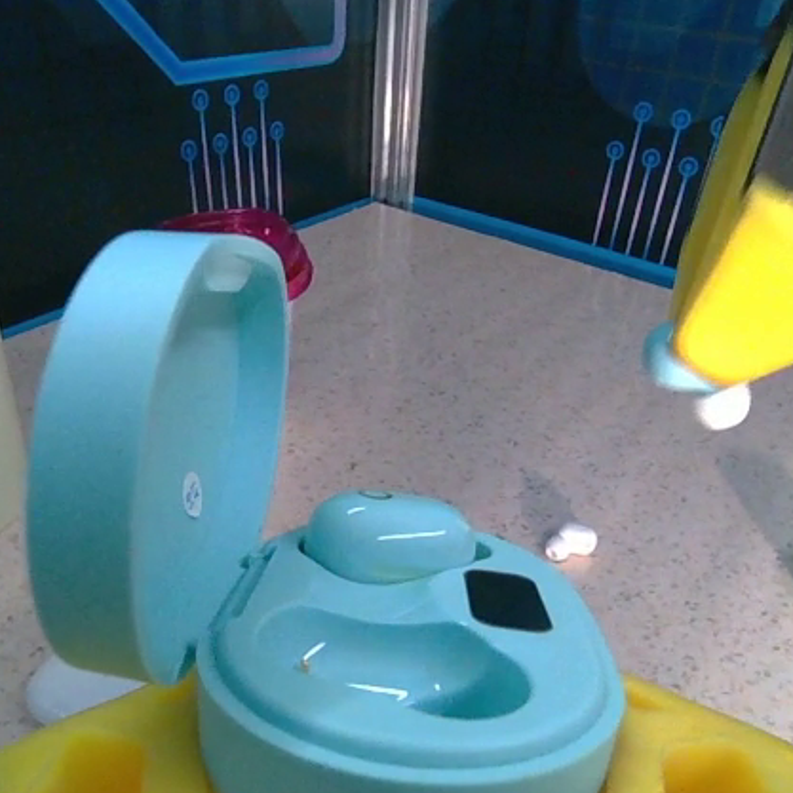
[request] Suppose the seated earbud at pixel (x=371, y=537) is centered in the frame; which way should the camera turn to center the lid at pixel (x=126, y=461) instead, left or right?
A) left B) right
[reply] A)
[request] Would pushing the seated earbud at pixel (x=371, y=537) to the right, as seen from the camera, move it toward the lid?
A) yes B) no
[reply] B)
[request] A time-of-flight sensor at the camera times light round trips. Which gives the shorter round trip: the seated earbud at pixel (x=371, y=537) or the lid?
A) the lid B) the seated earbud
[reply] A)
